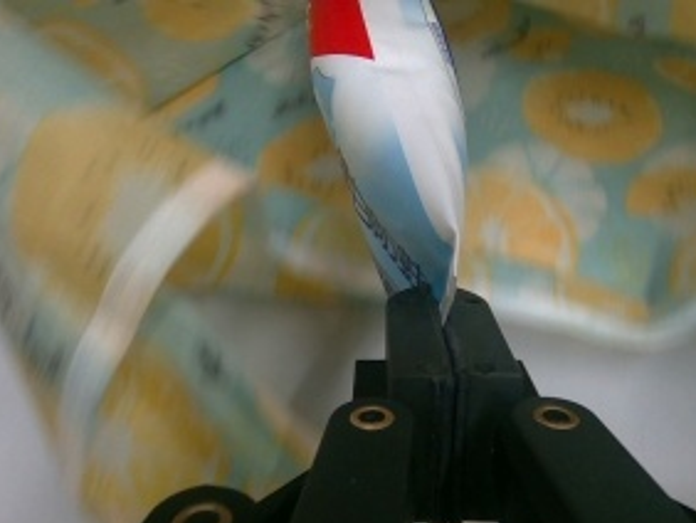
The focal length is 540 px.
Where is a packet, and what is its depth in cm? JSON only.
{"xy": [391, 136], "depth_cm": 9.5}
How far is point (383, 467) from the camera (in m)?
0.06
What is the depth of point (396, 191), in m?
0.10
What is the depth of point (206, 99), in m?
0.18
